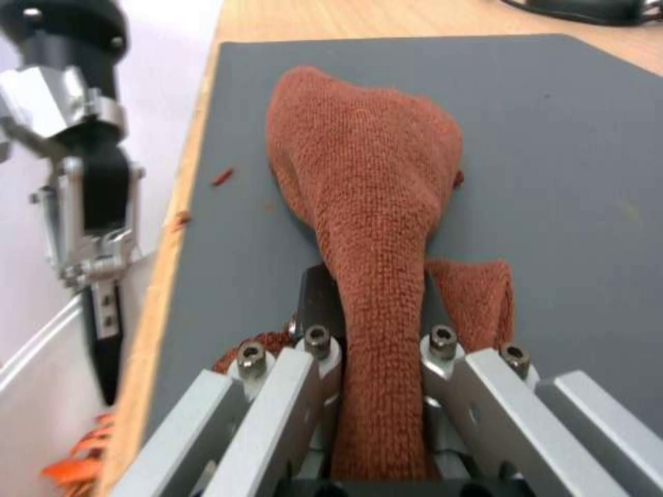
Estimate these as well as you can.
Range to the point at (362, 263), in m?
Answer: 0.102 m
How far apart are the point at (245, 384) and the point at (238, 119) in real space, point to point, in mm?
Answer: 189 mm
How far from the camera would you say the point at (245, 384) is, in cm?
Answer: 8.5 cm
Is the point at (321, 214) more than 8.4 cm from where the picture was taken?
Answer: yes
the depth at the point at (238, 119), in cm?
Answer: 24.2 cm
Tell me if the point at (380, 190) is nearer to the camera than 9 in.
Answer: yes
